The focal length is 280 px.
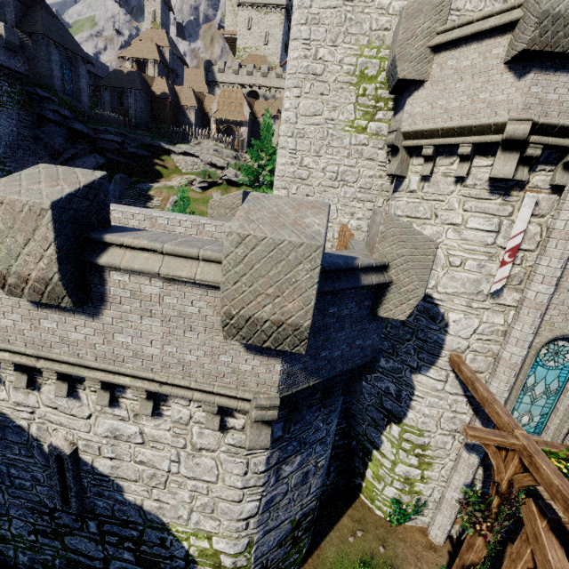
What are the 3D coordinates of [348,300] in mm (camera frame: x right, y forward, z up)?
(1296, 5719, -313)

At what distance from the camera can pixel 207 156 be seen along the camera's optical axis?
40688mm

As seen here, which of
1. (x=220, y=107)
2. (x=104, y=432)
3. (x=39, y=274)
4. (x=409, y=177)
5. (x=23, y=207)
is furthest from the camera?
(x=220, y=107)

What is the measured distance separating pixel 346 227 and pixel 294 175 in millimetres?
3070

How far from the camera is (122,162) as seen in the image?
38156 millimetres

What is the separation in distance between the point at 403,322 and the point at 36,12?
48682 mm

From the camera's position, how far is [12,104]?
28.9 m

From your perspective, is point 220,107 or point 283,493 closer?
point 283,493

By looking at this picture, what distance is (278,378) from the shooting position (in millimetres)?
5172

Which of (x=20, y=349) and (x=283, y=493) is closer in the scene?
(x=20, y=349)

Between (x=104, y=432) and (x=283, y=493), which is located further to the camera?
(x=283, y=493)

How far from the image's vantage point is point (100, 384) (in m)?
5.87

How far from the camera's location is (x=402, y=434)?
10.6 m

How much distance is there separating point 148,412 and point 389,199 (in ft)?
33.9

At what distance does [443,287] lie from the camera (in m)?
9.00

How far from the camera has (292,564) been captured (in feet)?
30.3

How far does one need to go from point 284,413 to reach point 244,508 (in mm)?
2711

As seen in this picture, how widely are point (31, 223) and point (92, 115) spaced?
150 ft

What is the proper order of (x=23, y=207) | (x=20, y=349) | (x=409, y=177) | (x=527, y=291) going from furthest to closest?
(x=409, y=177), (x=527, y=291), (x=20, y=349), (x=23, y=207)

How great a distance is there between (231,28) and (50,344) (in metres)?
81.1

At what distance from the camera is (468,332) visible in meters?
8.97

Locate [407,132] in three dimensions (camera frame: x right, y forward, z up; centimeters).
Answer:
(389, 898, 482)

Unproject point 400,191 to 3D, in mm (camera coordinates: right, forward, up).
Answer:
(4053, 9938, 3245)
